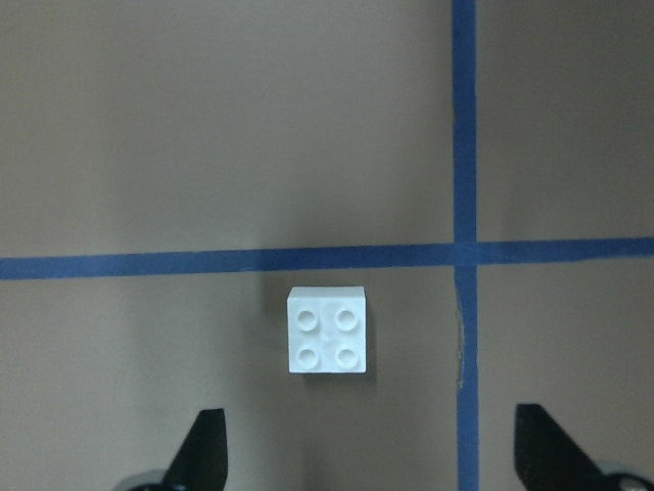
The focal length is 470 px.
**Depth reading at the spot at pixel 370,440 (mm)? Answer in JSON.**
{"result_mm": 218}

**How far is the spot at pixel 57,234 from where the picture was taken (mm)? Answer in JSON.**
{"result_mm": 210}

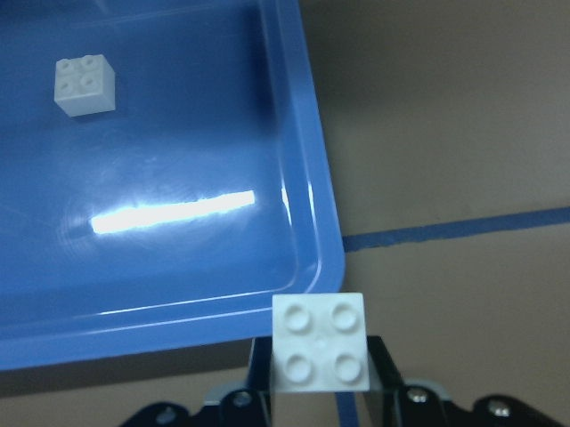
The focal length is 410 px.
**Depth reading at the spot at pixel 51,157 (mm)? Answer in JSON.**
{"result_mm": 259}

**How far is the spot at pixel 350,105 from where the picture was taken (mm)? Answer in JSON.**
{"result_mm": 267}

